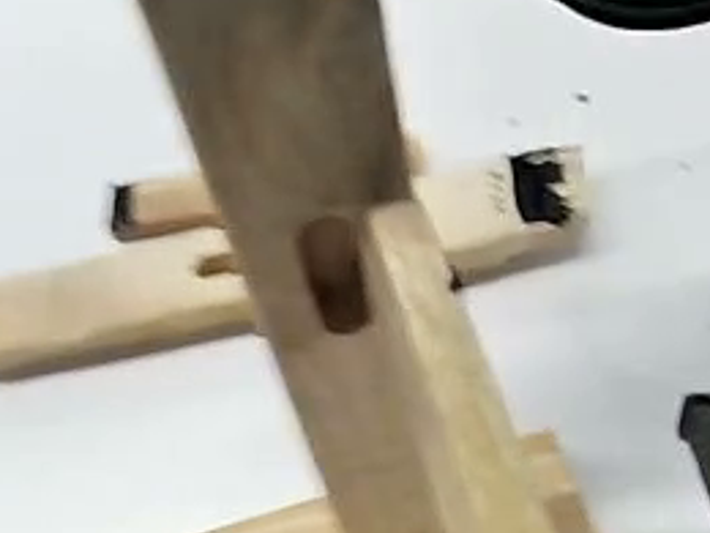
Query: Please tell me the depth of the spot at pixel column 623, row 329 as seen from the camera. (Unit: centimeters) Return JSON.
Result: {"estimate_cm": 29.8}
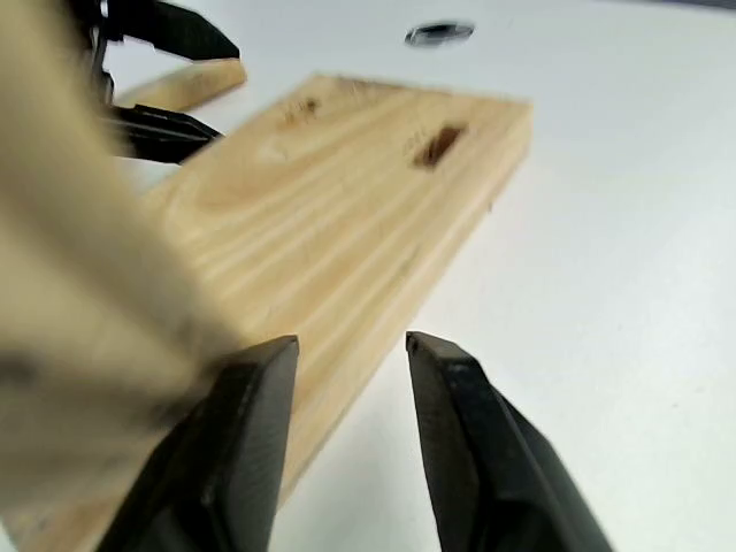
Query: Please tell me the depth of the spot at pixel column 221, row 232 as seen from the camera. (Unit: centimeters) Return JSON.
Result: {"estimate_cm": 15.3}
